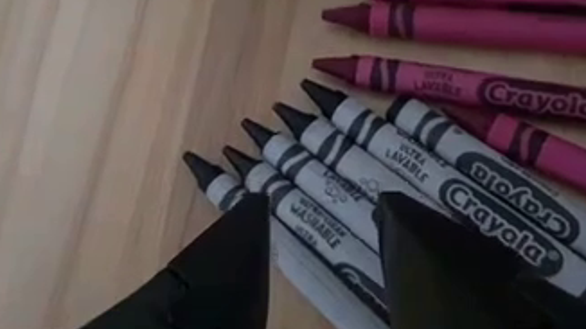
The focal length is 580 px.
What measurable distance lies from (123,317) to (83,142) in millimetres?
119

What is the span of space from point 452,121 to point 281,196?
1.76 inches

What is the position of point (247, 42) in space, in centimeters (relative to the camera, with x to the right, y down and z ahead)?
(-1.3, -3.5, 16.4)

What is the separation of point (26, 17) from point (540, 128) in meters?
0.16

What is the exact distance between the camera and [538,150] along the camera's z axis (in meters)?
0.13

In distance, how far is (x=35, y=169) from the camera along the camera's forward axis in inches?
6.82

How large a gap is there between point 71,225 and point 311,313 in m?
0.07

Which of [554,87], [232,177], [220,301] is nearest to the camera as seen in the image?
[220,301]

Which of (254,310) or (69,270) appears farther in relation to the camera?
(69,270)

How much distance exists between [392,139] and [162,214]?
6.5 cm

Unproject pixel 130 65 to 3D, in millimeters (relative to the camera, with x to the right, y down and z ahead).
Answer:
(-49, -30, 173)

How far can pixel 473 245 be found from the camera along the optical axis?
0.08 metres

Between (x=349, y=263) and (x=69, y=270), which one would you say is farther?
(x=69, y=270)

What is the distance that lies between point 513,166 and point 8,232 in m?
0.14

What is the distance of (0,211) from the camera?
0.567 ft

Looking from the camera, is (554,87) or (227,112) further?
(227,112)

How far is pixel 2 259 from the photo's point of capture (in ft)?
0.55

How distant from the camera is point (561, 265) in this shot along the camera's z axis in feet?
0.40

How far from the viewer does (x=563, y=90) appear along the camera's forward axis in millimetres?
130

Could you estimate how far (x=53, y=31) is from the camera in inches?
7.30

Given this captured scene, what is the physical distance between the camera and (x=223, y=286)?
0.07m

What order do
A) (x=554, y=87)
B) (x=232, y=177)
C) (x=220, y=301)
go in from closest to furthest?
(x=220, y=301) → (x=554, y=87) → (x=232, y=177)

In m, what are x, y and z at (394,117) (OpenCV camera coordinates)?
(0.024, -0.011, 0.141)
